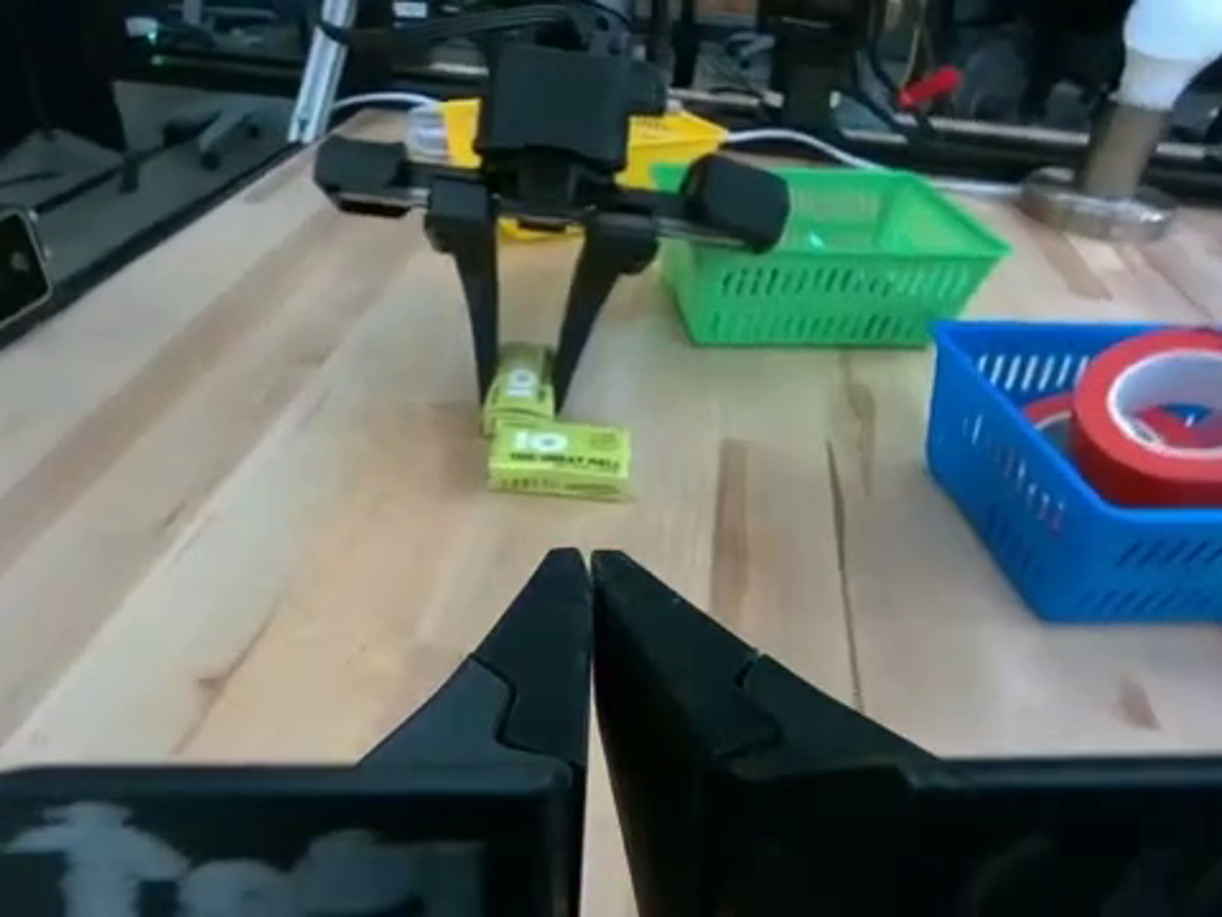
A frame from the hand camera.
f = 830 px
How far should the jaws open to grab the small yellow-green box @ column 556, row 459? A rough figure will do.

About 3 cm, judging by the image.

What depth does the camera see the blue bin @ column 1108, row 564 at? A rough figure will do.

Looks like 24 cm.

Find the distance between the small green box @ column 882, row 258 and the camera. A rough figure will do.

Its depth is about 37 cm.

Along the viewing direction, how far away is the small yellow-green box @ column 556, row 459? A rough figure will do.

It's about 31 cm away.

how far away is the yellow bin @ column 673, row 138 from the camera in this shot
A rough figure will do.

Looks like 50 cm.

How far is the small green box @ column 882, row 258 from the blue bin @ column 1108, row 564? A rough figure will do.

It's about 18 cm.

